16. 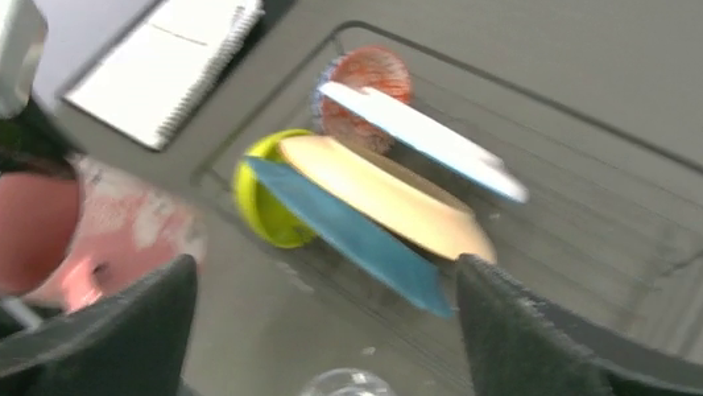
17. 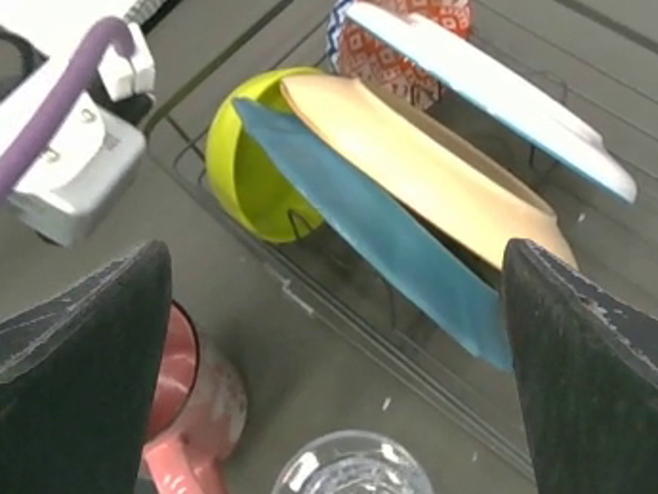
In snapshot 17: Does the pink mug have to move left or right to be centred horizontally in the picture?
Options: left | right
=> right
